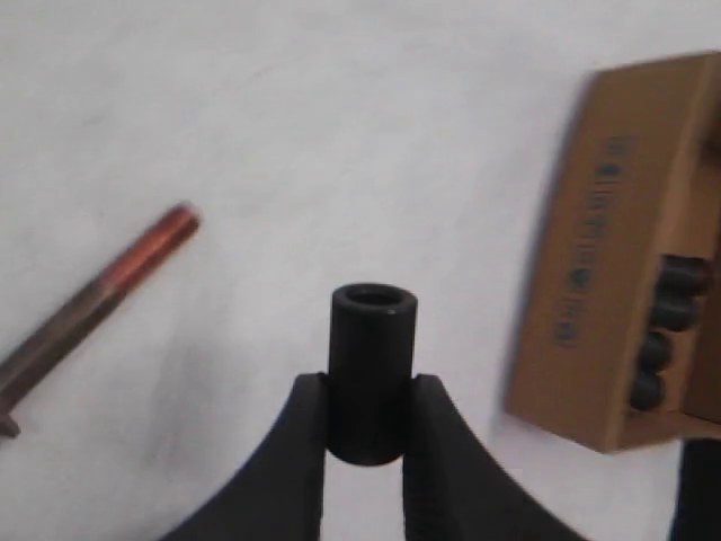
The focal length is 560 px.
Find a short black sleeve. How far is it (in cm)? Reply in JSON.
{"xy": [374, 327], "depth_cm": 10.4}
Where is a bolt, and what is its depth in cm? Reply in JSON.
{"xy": [95, 306], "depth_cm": 13.4}
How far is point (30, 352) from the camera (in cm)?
12.9
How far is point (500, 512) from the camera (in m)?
0.07
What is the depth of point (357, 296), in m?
0.12
